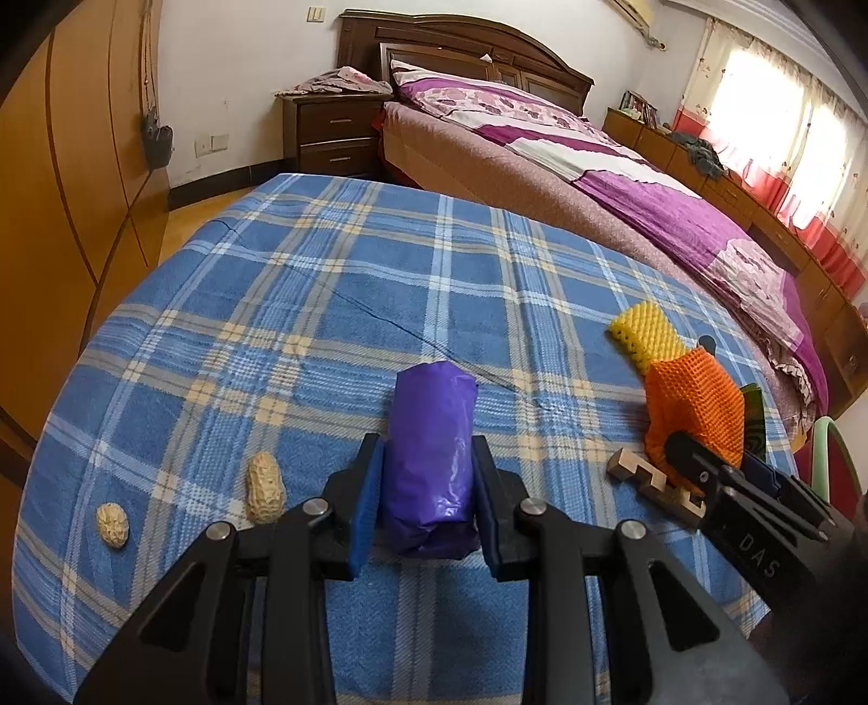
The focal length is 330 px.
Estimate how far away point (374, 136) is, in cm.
129.7
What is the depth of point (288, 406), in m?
0.13
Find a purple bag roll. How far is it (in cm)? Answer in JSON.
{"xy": [432, 456], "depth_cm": 10.2}
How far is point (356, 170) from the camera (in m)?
1.39
